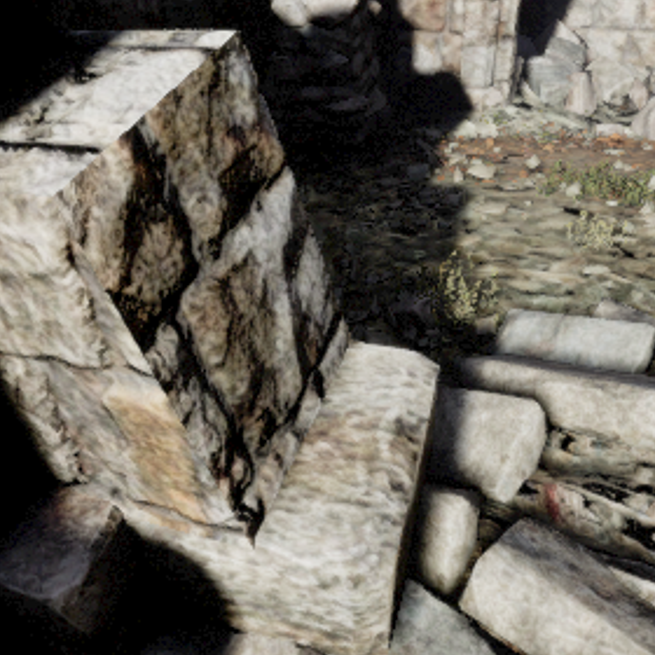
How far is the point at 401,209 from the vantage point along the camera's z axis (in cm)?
483

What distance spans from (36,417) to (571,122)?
582cm

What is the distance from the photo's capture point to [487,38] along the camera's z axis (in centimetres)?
612

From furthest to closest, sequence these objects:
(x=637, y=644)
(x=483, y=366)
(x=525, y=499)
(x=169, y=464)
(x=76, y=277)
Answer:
(x=483, y=366) → (x=525, y=499) → (x=637, y=644) → (x=169, y=464) → (x=76, y=277)

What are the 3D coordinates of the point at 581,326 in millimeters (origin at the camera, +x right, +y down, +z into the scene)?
(1054, -2, 3478)

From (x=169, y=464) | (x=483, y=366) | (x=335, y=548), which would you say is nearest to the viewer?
(x=169, y=464)

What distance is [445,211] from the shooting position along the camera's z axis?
15.7 feet

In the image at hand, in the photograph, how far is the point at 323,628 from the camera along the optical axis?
1.92 meters

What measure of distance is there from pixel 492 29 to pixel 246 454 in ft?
17.1

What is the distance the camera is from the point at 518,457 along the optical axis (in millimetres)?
2603

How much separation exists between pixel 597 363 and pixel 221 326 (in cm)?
209

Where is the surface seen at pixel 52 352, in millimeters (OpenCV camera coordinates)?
(-600, 53, 1541)

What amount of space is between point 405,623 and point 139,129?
1492 millimetres

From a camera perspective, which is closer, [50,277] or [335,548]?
[50,277]

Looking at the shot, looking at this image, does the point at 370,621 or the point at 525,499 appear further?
the point at 525,499

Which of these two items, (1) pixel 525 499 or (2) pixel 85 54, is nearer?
(2) pixel 85 54

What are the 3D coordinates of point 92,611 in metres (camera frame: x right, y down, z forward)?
(-0.61, 0.72, 1.82)

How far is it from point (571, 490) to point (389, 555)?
0.98 meters

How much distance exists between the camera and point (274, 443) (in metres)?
1.92

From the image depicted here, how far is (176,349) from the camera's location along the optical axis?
1.56 m

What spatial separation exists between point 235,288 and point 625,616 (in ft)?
4.32

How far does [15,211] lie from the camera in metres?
1.30

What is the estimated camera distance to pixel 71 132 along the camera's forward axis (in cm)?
144
